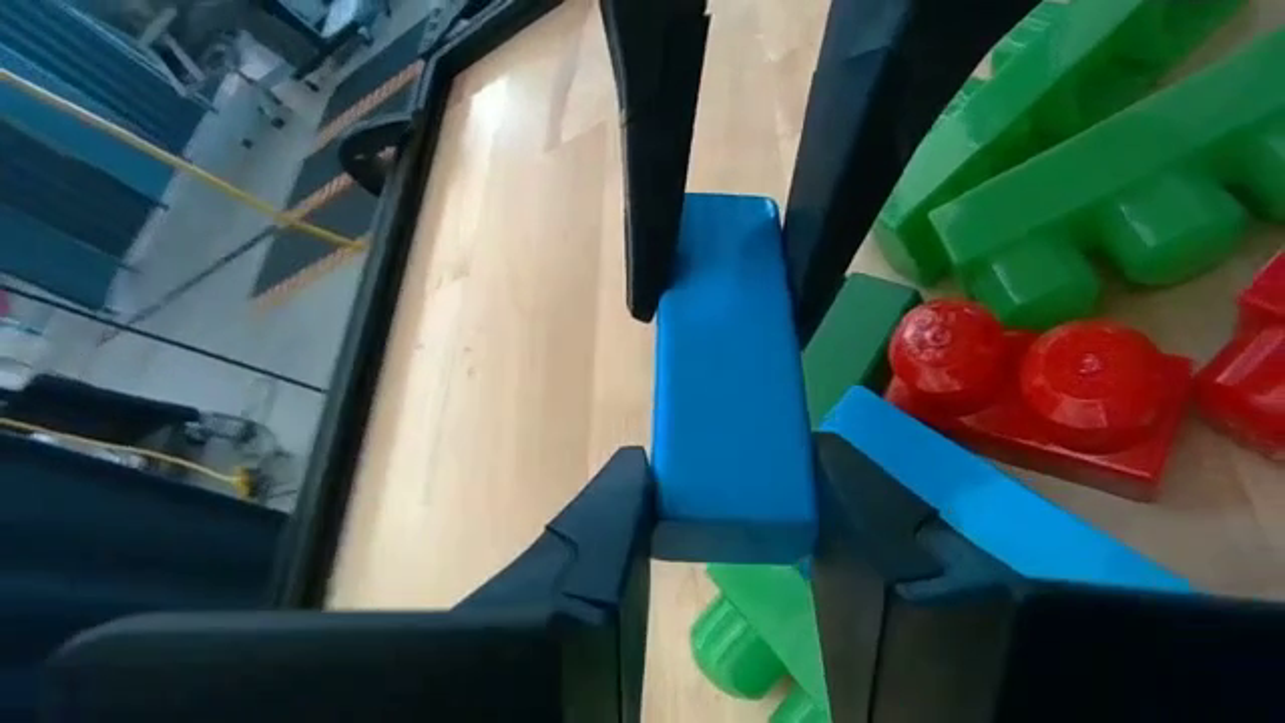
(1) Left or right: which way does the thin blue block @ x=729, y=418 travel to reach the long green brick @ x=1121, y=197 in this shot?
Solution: right
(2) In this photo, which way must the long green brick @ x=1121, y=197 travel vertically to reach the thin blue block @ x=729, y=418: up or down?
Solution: down
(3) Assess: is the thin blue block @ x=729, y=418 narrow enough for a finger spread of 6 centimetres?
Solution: yep
